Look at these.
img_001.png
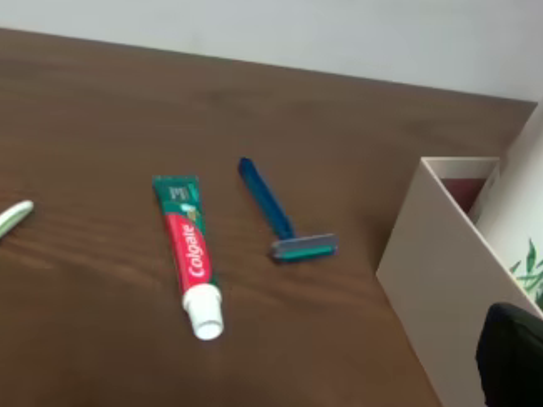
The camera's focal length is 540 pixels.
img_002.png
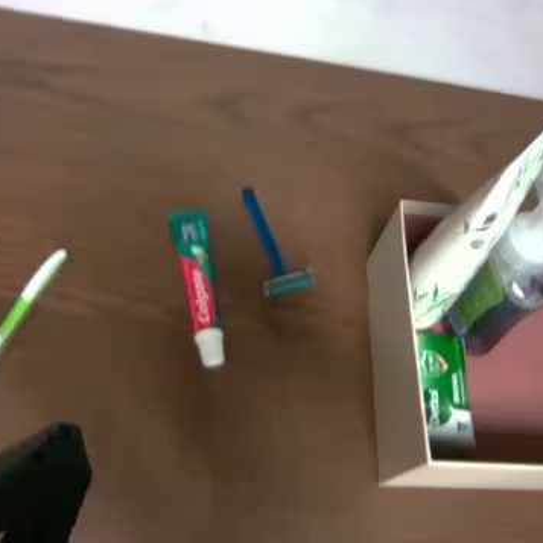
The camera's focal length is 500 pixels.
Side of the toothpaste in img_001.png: left.
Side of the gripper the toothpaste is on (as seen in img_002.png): left
